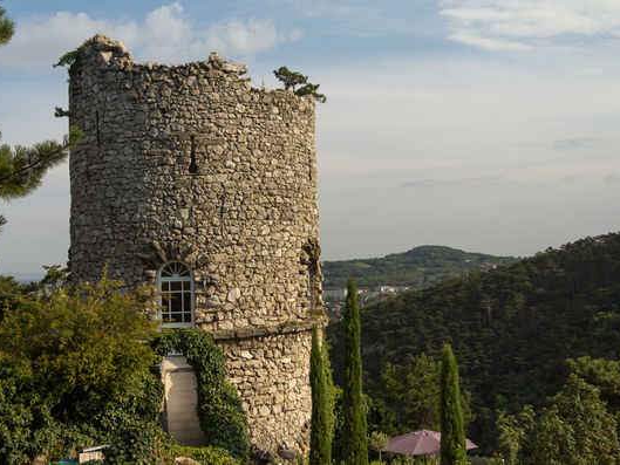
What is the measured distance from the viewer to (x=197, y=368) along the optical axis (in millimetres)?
14614

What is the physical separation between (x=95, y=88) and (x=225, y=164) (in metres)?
3.68

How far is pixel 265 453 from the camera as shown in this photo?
15.1 meters

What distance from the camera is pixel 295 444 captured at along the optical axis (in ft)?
52.0

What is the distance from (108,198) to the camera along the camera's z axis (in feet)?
50.7

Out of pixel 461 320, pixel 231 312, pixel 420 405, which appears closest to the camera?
pixel 231 312

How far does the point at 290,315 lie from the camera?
1611 cm

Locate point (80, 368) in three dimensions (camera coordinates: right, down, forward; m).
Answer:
(-4.36, 2.58, 12.36)

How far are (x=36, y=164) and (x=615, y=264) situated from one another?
3423cm

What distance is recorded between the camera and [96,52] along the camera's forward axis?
1567 cm

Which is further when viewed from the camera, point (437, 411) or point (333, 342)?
point (333, 342)

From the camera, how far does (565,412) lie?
54.7 ft

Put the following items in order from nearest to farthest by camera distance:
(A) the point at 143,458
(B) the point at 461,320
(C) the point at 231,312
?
(A) the point at 143,458, (C) the point at 231,312, (B) the point at 461,320

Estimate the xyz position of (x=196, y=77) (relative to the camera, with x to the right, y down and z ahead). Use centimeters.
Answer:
(-268, -364, 1535)

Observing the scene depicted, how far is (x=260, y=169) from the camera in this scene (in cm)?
1589

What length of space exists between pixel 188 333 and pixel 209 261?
67.2 inches

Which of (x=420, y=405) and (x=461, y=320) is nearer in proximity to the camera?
(x=420, y=405)

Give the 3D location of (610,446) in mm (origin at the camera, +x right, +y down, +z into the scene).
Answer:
(7162, 5120, 15619)

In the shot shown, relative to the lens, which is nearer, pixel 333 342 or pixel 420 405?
pixel 420 405

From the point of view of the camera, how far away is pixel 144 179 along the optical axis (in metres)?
15.2

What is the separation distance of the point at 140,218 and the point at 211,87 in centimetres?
352

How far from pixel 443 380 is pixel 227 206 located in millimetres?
6642

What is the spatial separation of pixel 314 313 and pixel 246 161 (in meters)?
4.50
